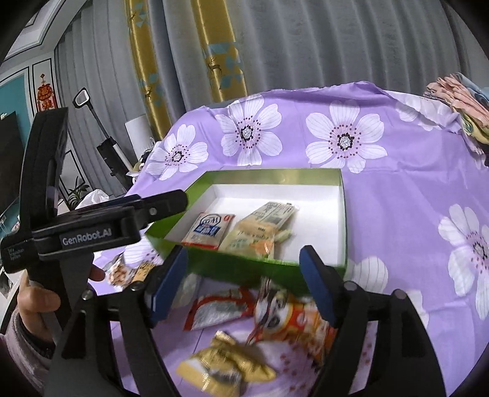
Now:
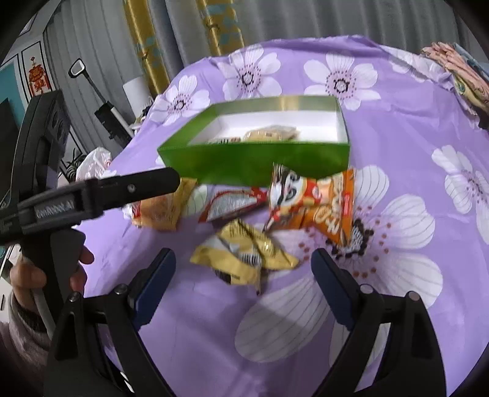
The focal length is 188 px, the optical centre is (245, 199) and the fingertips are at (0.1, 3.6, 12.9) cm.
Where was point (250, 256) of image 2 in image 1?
[230, 375]
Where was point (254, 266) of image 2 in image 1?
[233, 384]
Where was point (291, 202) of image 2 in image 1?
[274, 330]
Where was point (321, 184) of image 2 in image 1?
[307, 310]
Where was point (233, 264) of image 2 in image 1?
[212, 385]
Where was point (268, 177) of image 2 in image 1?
[257, 282]
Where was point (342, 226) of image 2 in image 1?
[323, 348]
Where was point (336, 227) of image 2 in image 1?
[317, 350]
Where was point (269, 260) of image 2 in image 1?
[248, 375]
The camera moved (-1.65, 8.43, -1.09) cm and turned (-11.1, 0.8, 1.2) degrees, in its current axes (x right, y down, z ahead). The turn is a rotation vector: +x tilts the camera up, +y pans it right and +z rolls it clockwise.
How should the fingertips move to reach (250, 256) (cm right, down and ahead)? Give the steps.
Match in image 1: (230, 375)
Lens distortion: too large to triangulate
Depth by eye ≈ 14.5 cm
Right of the camera = (x − centre x) × depth / focal length = (250 − 245) × 14.5 / 188 = 0.4 cm
Down from the camera = (y − centre y) × depth / focal length = (256 − 199) × 14.5 / 188 = 4.4 cm
Offset = (right, down, depth) − fingertips = (0.4, 4.4, 14.5) − (0.1, 3.6, 12.9) = (0.3, 0.8, 1.6) cm
If I closed now, would that point be between the fingertips? maybe
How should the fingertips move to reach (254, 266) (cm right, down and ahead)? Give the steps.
Match in image 1: (233, 384)
Lens distortion: too large to triangulate
Depth by eye ≈ 14.0 cm
Right of the camera ≈ 0.7 cm
Down from the camera ≈ 5.2 cm
Offset = (right, down, depth) − fingertips = (0.7, 5.2, 14.0) − (0.1, 3.6, 12.9) = (0.6, 1.6, 1.1) cm
If I closed now, would that point be between the fingertips? maybe
